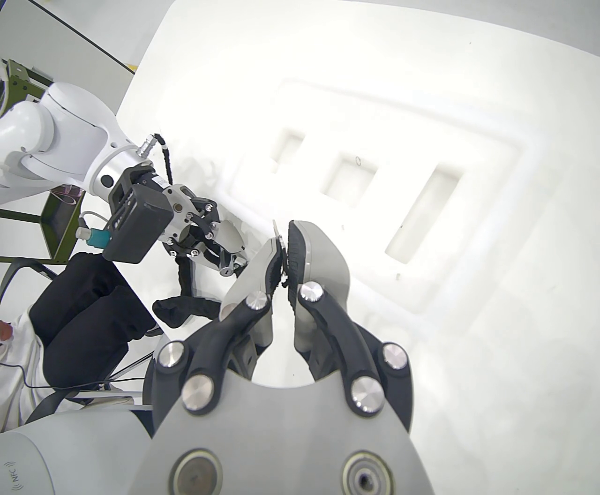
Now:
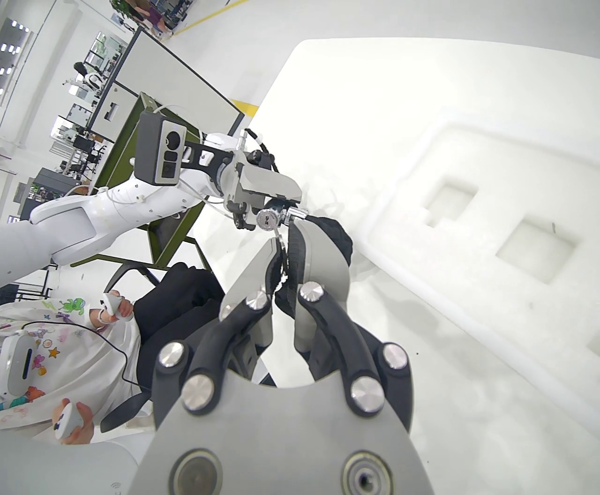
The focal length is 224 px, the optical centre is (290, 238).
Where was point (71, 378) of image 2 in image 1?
out of view
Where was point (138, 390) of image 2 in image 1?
[50, 391]
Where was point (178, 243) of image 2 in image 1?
[74, 231]
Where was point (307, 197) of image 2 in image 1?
[186, 161]
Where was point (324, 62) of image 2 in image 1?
[198, 21]
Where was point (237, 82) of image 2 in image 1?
[137, 46]
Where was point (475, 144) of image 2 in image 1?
[309, 97]
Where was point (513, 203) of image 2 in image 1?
[334, 146]
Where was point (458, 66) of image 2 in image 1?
[308, 26]
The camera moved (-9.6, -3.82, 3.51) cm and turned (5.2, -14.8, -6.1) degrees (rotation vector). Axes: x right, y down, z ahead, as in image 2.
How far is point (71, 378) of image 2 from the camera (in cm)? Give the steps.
Same point in image 1: out of view, so can't triangulate
Depth by eye ≈ 62.3 cm
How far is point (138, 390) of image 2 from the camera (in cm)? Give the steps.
Same point in image 1: (50, 391)
Lens distortion: too large to triangulate
Depth by eye ≈ 68.7 cm
